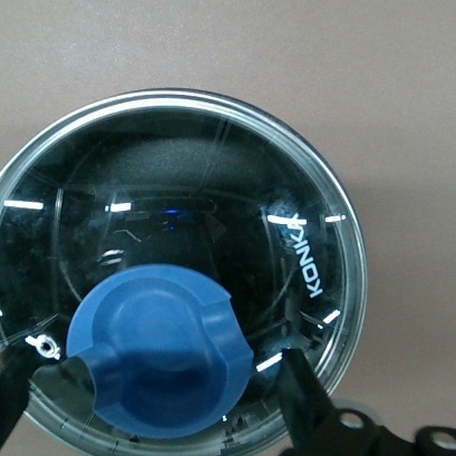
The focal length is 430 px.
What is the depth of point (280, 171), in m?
0.189
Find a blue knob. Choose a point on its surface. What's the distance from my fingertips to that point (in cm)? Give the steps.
Where the fingertips would meet: at (155, 356), depth ≈ 16.4 cm
Blue knob: at (154, 350), depth ≈ 14.2 cm
Forward = object depth - fingertip depth = 14.2 - 16.4 = -2.2 cm
Right of the fingertips ≈ 0.1 cm
Down from the fingertips ≈ -1.0 cm
Distance = sqrt(forward^2 + right^2 + down^2) = sqrt((-2.2)^2 + 0.1^2 + (-1.0)^2) = 2.4 cm
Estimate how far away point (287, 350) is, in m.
0.146
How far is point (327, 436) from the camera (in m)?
0.098
